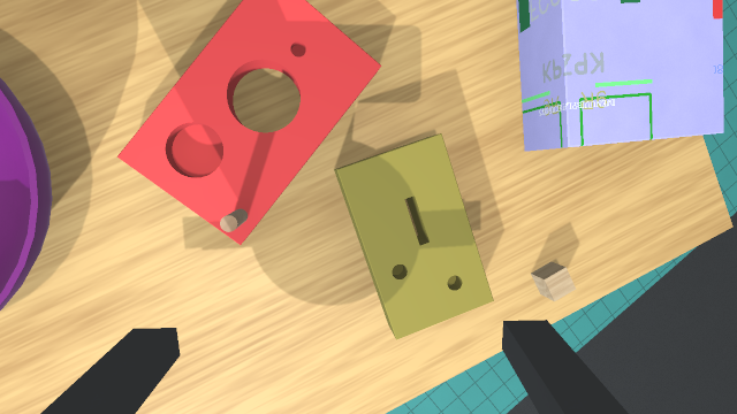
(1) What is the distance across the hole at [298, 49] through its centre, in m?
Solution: 0.009 metres.
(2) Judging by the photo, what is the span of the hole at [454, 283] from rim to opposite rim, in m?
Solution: 0.010 metres.
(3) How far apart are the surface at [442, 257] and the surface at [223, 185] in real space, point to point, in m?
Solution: 0.136 metres.
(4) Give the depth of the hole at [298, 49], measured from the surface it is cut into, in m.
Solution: 0.006 metres.
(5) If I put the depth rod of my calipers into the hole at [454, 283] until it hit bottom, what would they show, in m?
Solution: 0.011 metres.
